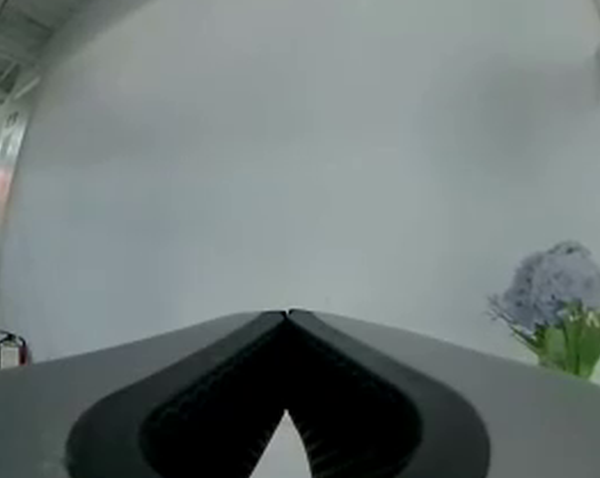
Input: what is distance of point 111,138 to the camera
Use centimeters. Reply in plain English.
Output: From where the picture was taken, point 111,138 is about 117.5 centimeters away.
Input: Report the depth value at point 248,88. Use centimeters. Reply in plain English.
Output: In this image, the depth of point 248,88 is roughly 79.4 centimeters.
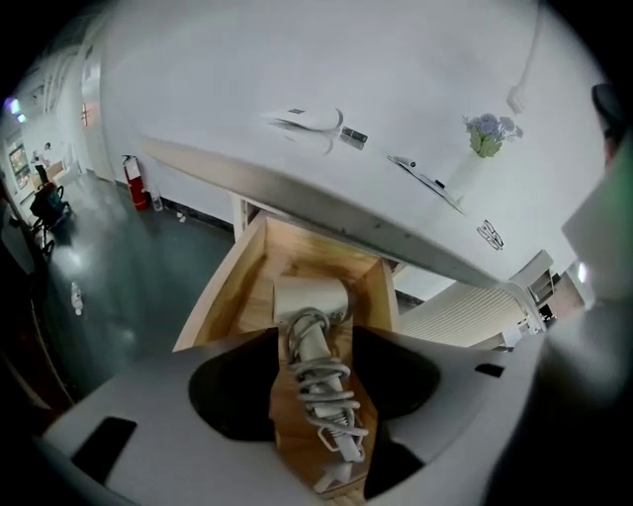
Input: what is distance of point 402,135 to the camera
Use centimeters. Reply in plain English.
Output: From where the picture was taken, point 402,135 is about 41.3 centimeters away.
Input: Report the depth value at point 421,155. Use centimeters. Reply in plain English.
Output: In this image, the depth of point 421,155 is roughly 44.0 centimeters.
